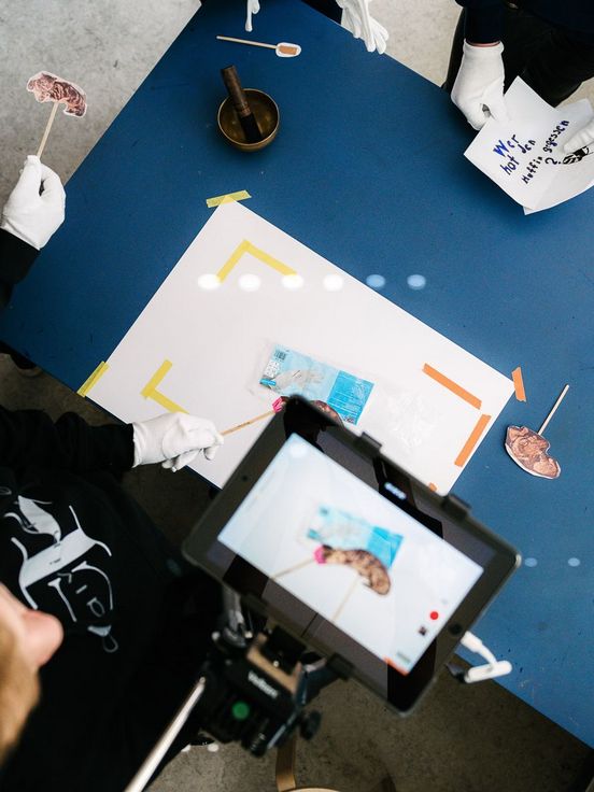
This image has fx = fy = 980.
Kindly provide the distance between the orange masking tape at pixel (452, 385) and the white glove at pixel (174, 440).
47 centimeters or so.
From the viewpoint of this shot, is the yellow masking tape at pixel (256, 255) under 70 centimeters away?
no
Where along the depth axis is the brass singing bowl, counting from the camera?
The depth is 169 centimeters.
